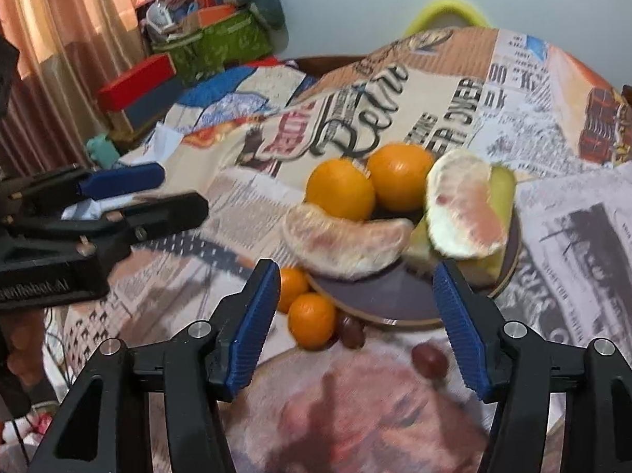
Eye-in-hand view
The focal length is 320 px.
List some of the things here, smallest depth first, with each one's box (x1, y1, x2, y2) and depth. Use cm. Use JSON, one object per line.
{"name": "large orange fruit", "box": [288, 293, 336, 350], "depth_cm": 19.6}
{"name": "peeled pomelo segment", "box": [425, 149, 507, 259], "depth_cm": 20.3}
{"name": "large orange fruit", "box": [277, 267, 310, 314], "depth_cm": 22.6}
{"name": "dark round plate", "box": [308, 210, 522, 327], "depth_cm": 22.7}
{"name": "peeled pomelo segment", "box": [282, 203, 413, 281], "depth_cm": 23.5}
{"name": "large orange fruit", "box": [304, 159, 375, 221], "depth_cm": 25.2}
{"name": "large orange fruit", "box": [367, 143, 434, 213], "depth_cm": 26.5}
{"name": "red box", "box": [97, 53, 176, 113], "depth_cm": 92.2}
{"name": "red box", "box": [106, 76, 184, 134], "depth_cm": 94.7}
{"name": "green storage bag", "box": [153, 10, 272, 88], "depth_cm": 136.2}

